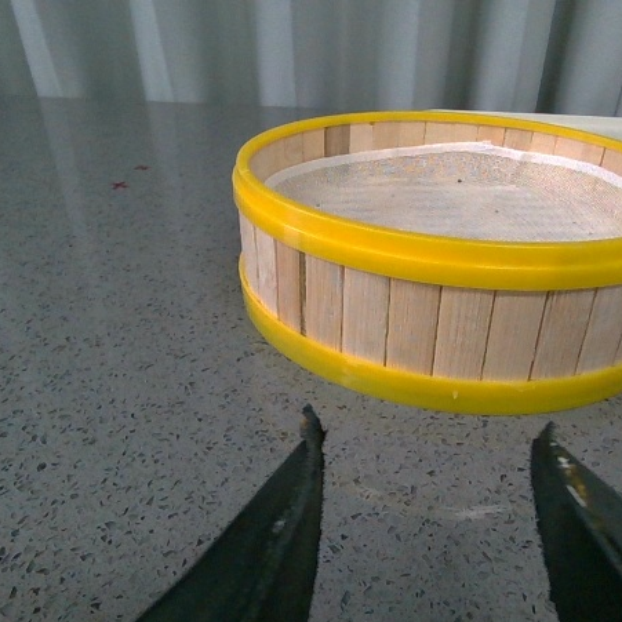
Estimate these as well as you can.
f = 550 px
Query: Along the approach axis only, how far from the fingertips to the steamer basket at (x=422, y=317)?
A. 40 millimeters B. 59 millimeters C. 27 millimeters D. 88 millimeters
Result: D
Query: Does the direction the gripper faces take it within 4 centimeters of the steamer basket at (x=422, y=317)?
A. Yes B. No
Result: A
